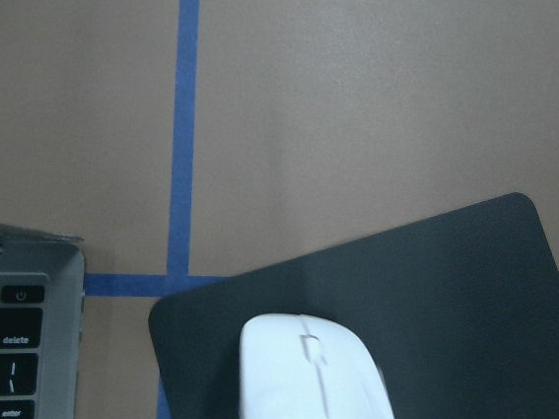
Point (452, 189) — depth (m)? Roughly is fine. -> 0.24
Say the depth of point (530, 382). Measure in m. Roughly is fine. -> 0.23
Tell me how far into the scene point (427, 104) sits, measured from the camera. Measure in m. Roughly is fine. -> 0.25
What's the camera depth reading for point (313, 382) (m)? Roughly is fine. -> 0.17
